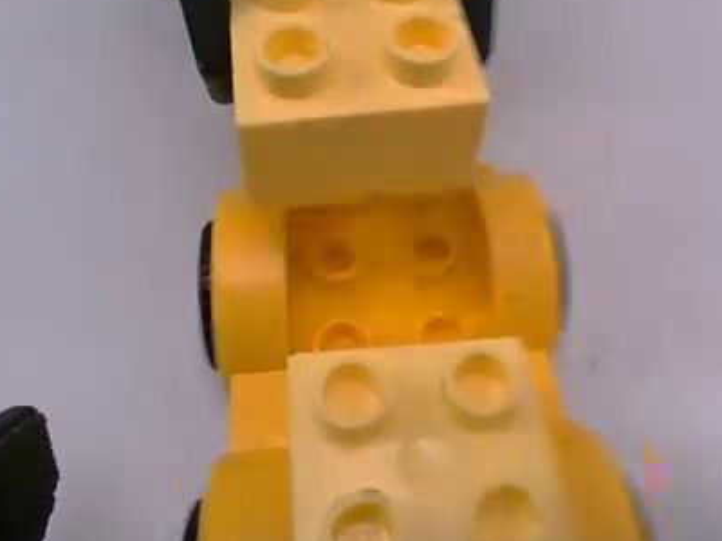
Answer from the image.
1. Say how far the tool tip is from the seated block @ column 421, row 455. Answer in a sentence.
From the end effector fingertips to the seated block @ column 421, row 455 it is 0.9 centimeters.
